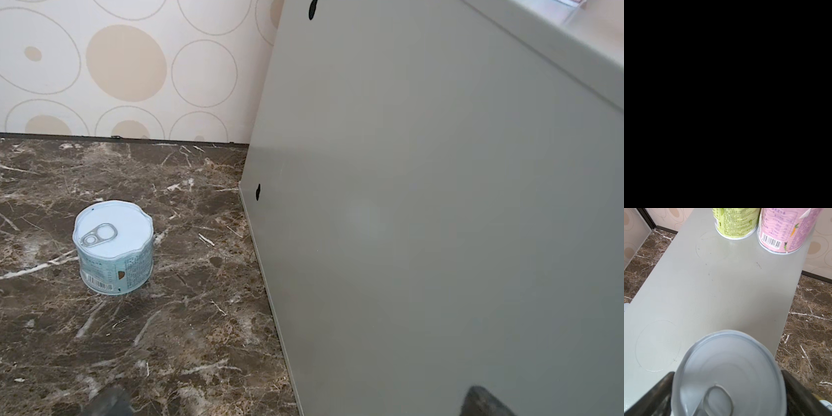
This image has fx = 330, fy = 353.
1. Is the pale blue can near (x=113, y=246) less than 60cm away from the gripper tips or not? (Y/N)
Y.
